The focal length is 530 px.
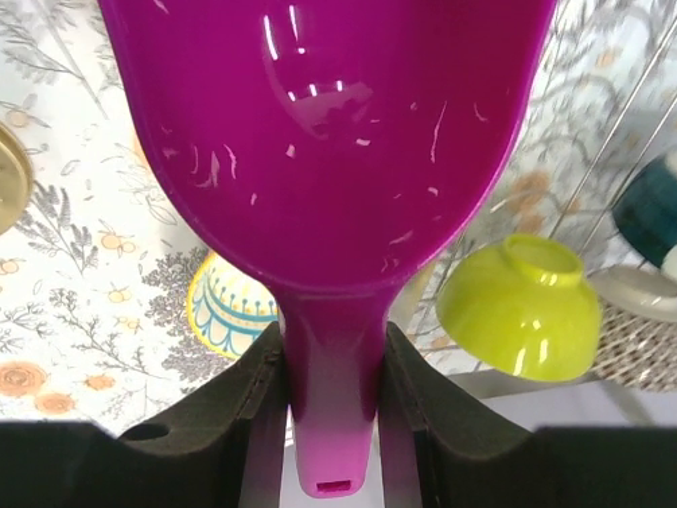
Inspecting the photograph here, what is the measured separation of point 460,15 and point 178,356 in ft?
1.25

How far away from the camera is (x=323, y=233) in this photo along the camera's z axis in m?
0.09

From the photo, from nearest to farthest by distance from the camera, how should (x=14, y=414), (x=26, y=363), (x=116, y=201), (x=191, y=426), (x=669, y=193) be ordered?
1. (x=191, y=426)
2. (x=116, y=201)
3. (x=669, y=193)
4. (x=26, y=363)
5. (x=14, y=414)

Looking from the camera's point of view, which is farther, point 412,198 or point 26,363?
point 26,363

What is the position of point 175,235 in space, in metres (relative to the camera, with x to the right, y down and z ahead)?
(-0.104, -0.012, 0.338)

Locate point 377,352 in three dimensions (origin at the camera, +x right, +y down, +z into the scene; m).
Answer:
(0.008, 0.021, 0.113)

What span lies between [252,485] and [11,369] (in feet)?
1.20

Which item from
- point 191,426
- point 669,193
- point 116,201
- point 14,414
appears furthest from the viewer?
point 14,414

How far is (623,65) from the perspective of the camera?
358 mm

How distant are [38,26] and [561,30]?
0.29 m

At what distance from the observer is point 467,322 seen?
330mm

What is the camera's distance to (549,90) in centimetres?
35.3

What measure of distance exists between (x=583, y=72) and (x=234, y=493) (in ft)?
1.21

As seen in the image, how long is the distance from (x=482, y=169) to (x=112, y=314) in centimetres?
33.5

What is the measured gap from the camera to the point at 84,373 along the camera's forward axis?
394mm

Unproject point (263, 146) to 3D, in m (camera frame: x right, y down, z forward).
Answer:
(-0.012, -0.018, 0.087)

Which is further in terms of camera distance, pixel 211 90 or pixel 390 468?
pixel 390 468

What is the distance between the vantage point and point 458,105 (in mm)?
87

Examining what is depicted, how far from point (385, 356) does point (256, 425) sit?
0.04 m

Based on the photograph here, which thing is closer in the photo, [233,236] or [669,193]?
[233,236]

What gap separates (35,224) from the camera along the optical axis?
303 mm

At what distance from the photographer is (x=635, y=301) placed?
1.260ft

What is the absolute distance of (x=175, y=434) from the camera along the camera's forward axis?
71 mm
